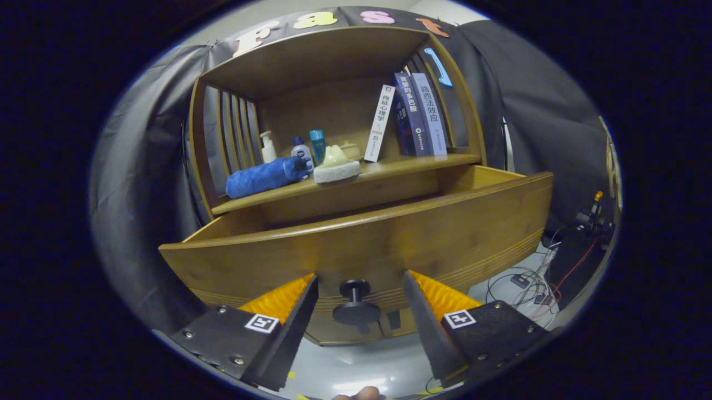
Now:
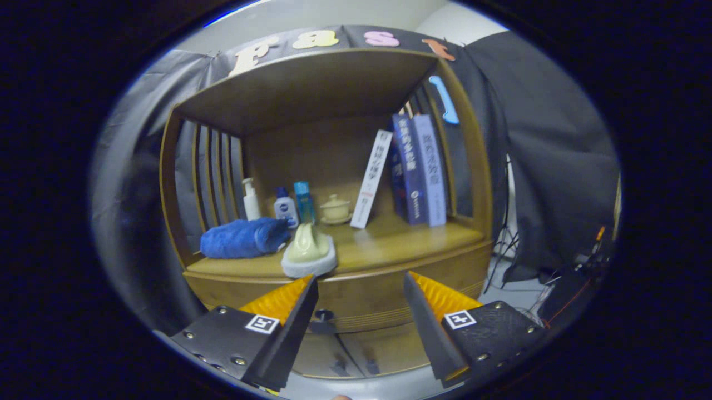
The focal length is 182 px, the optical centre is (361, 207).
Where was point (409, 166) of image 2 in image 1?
[412, 109]
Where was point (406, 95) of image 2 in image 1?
[404, 60]
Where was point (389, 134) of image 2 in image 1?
[393, 87]
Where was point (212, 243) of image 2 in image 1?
[239, 181]
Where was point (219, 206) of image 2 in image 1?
[240, 157]
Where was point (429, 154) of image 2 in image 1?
[427, 99]
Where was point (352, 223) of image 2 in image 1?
[366, 157]
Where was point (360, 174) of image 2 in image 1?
[368, 122]
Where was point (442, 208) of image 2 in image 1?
[443, 140]
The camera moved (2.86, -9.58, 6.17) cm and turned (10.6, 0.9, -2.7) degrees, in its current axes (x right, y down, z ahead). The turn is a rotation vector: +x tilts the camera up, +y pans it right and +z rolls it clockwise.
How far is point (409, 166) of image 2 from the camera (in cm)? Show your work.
Match in image 1: (412, 109)
Lens distortion: too large to triangulate
Depth by eye ≈ 34.5 cm
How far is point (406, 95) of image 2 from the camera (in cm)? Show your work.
Match in image 1: (404, 60)
Lens distortion: too large to triangulate
Depth by eye ≈ 39.7 cm
